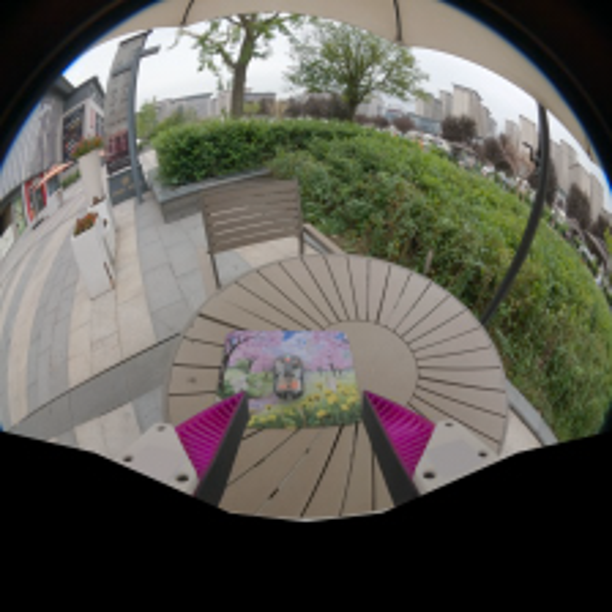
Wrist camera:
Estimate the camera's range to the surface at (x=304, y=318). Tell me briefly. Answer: Close to 0.576 m.
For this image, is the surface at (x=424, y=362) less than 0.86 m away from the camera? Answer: Yes.
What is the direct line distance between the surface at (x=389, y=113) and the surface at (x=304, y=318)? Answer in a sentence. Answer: They're about 7.175 m apart.
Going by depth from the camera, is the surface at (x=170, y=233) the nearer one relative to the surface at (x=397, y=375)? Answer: No.
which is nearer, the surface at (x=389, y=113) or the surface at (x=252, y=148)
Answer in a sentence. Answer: The closer one is the surface at (x=252, y=148).
